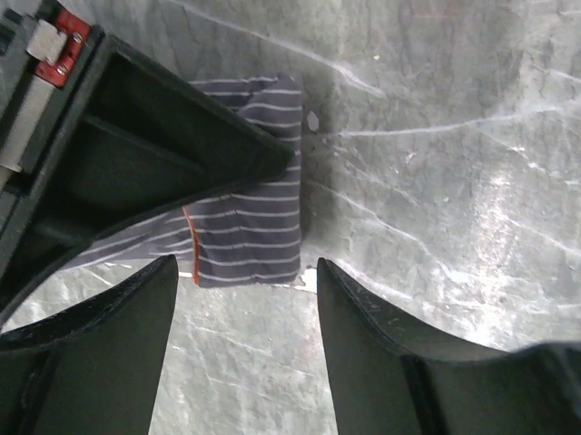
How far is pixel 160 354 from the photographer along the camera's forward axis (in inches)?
4.77

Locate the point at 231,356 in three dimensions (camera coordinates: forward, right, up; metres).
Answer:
(0.224, -0.034, -0.081)

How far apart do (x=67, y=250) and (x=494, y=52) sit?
0.179 m

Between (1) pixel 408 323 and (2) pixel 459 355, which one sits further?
(1) pixel 408 323

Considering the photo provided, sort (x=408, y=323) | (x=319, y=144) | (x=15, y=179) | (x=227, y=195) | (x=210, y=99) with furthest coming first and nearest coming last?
(x=319, y=144) > (x=227, y=195) > (x=210, y=99) > (x=15, y=179) > (x=408, y=323)

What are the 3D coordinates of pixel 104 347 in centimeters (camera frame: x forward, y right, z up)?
(7.8, -3.9, -2.7)

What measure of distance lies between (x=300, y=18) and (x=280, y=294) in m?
0.134

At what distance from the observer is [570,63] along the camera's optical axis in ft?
0.527

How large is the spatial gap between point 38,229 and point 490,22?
0.608 ft

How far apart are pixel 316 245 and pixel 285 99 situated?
0.075 m

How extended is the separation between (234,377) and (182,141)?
0.151 meters

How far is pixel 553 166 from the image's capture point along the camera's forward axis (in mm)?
171

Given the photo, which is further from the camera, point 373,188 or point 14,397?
point 373,188

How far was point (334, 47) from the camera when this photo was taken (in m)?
0.173

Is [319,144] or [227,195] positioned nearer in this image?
[227,195]

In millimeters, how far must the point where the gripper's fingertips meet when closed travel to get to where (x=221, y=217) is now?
30

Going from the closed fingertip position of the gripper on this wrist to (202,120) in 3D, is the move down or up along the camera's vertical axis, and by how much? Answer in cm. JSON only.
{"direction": "up", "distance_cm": 5.3}

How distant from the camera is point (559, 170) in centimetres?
17.1

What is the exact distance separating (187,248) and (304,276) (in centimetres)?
6.1

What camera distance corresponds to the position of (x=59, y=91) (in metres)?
0.107

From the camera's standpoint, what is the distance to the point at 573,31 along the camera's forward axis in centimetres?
15.8

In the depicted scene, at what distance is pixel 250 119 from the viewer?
0.515 ft

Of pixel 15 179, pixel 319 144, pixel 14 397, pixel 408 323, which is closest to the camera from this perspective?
pixel 14 397

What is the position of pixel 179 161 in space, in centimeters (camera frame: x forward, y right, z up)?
(13.7, -4.0, 2.0)

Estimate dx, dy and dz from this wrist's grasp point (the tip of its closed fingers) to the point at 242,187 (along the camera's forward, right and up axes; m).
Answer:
(0.007, -0.002, 0.031)

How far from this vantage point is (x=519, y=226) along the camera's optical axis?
17.9cm

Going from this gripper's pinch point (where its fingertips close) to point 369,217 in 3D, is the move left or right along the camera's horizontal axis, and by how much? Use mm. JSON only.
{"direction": "right", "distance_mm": 54}
